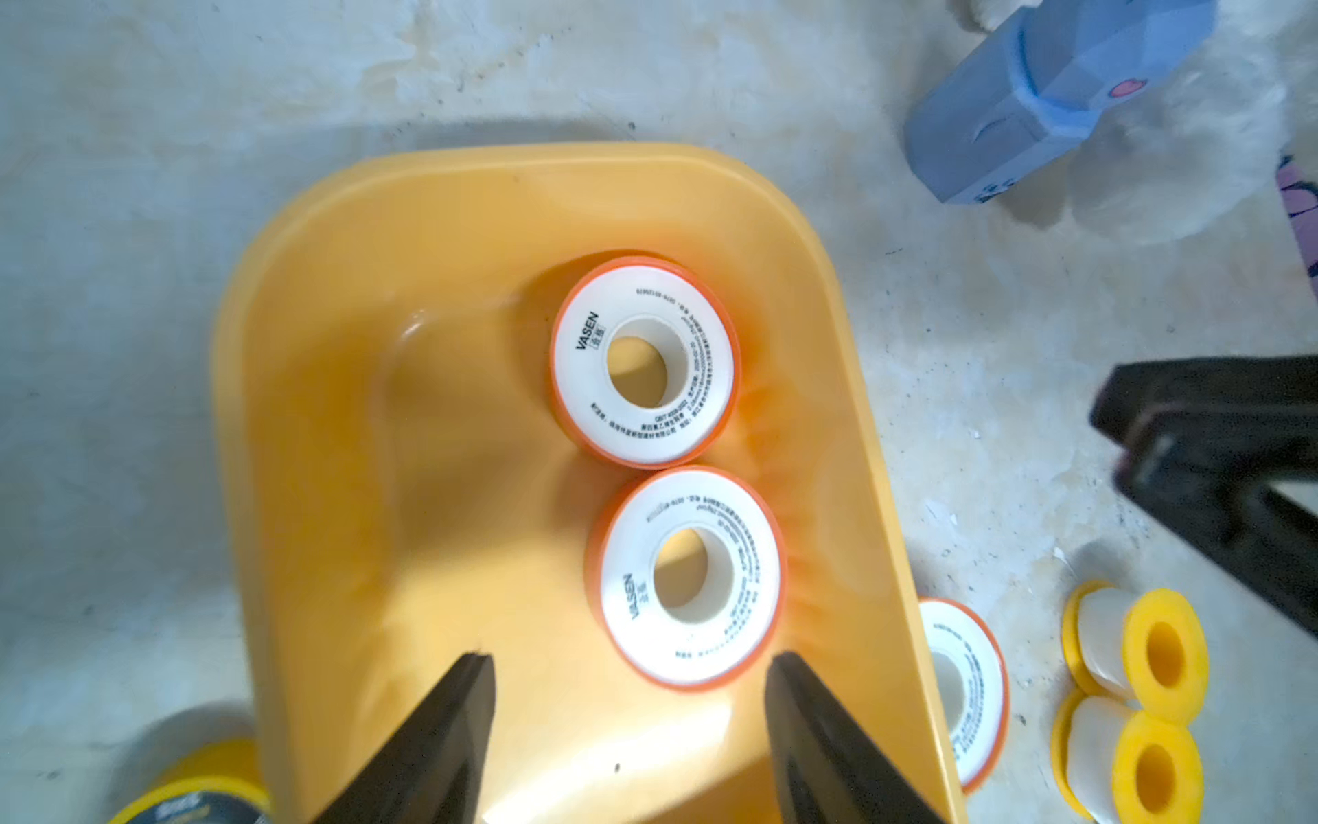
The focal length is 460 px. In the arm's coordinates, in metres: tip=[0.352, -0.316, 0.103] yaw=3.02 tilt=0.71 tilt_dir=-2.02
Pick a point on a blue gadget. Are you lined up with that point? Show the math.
Blue gadget: pixel (1056, 93)
Spot straight below the gripper: (593, 612)
Offset right in the picture ≈ 0.183 m
Offset up in the picture ≈ 0.191 m
Picture right, in the arm's axes = (cos(yaw), sin(yaw)) = (cos(3.02), sin(3.02)) = (-0.993, 0.121)
Picture up, in the arm's axes = (-sin(yaw), cos(yaw)) = (-0.121, -0.993)
Move = offset right × picture right + offset up × picture up = 0.183 × (-0.993, 0.121) + 0.191 × (-0.121, -0.993) = (-0.205, -0.168) m
Target = tip + move = (0.352, -0.316) + (-0.205, -0.168) = (0.147, -0.484) m
Length of the move = √((-0.205)² + (-0.168)²) = 0.265 m
Lined up (within 0.02 m)? 0.265 ≥ 0.02, so no
